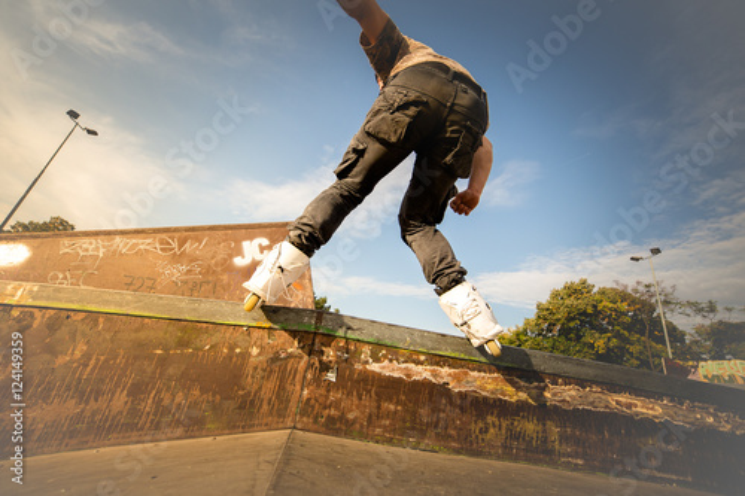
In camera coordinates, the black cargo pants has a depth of 4 ft.
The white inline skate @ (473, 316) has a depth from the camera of 5 ft.
